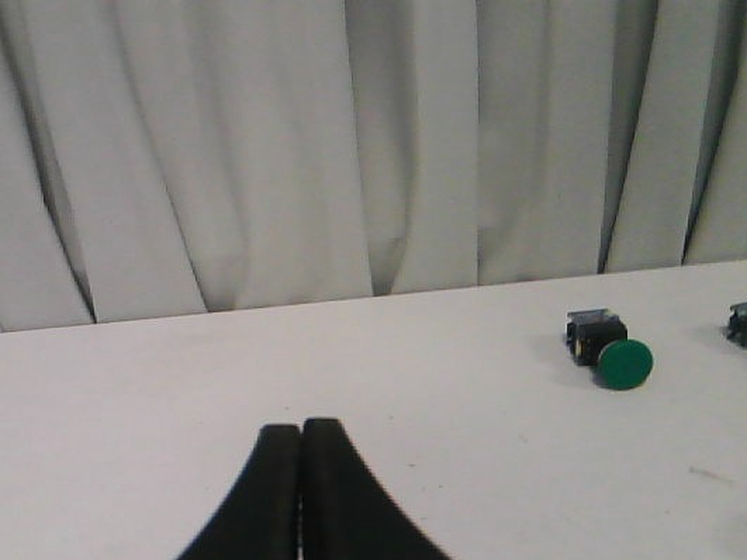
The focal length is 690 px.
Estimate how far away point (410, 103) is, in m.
0.584
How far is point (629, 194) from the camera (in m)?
0.636
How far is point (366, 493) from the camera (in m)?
0.093
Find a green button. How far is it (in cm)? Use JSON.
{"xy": [626, 359], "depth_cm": 49.1}
